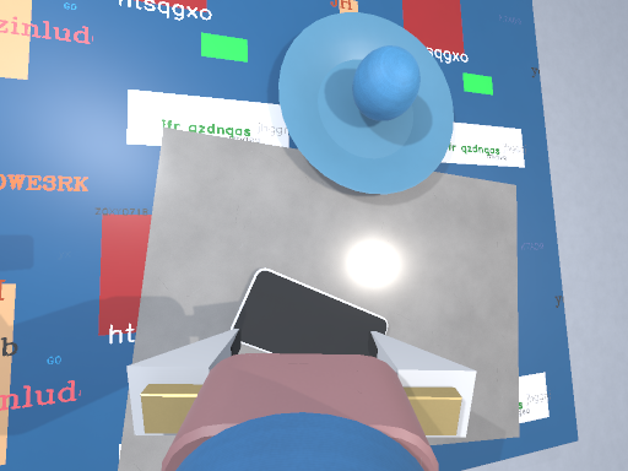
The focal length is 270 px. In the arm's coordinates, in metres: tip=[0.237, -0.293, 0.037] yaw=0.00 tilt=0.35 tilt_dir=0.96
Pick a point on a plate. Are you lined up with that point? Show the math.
Plate: pixel (336, 115)
Where the gripper would land: (281, 304)
Offset right in the picture ≈ 0.055 m
Offset up in the picture ≈ 0.201 m
Picture right, in the arm's axes = (cos(yaw), sin(yaw)) = (cos(0.00), sin(0.00)) = (1.000, 0.000)
Picture up, in the arm's axes = (-sin(yaw), cos(yaw)) = (0.000, 1.000)
Move = offset right × picture right + offset up × picture up = 0.055 × (1.000, 0.000) + 0.201 × (0.000, 1.000) = (0.055, 0.201) m
New position = tip + move = (0.237, -0.293) + (0.055, 0.201) = (0.292, -0.092) m
Distance to move = √(0.055² + 0.201²) = 0.208 m
Lined up (within 0.02 m)? 0.208 ≥ 0.02, so no
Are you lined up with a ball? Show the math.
Ball: pixel (386, 82)
Where the gripper would land: (281, 304)
Offset right in the picture ≈ 0.083 m
Offset up in the picture ≈ 0.205 m
Picture right, in the arm's axes = (cos(yaw), sin(yaw)) = (cos(0.00), sin(0.00)) = (1.000, 0.000)
Picture up, in the arm's axes = (-sin(yaw), cos(yaw)) = (0.000, 1.000)
Move = offset right × picture right + offset up × picture up = 0.083 × (1.000, 0.000) + 0.205 × (0.000, 1.000) = (0.083, 0.205) m
New position = tip + move = (0.237, -0.293) + (0.083, 0.205) = (0.320, -0.088) m
Distance to move = √(0.083² + 0.205²) = 0.221 m
Lined up (within 0.02 m)? 0.221 ≥ 0.02, so no
